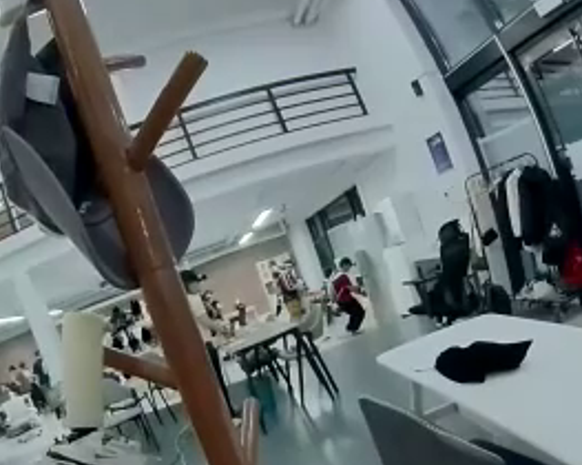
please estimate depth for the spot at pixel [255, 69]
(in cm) Roughly 457.5 centimetres.
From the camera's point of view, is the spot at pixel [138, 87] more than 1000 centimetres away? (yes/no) No
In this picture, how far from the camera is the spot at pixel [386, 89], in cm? About 451.6 centimetres.
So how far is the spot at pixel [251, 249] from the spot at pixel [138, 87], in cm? Around 269.3 centimetres.
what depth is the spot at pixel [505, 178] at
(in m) Looks like 3.253 metres.
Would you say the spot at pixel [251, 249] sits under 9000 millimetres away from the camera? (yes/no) Yes
